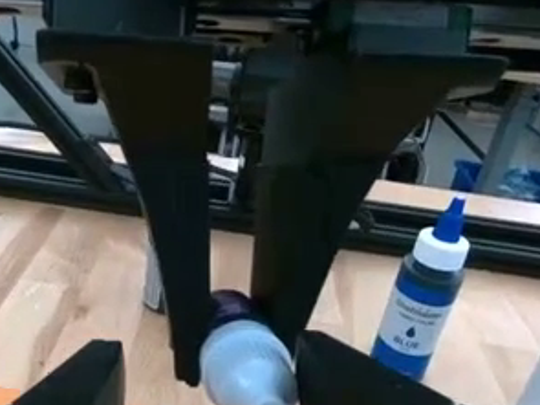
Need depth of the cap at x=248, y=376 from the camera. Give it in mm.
106 millimeters
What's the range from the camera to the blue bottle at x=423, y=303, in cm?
35.3 centimeters
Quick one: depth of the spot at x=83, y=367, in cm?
8.1 centimeters
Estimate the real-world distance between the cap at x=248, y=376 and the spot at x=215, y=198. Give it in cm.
41.7 centimeters
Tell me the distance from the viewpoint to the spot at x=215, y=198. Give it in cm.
51.9 centimeters
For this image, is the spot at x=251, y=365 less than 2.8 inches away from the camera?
No
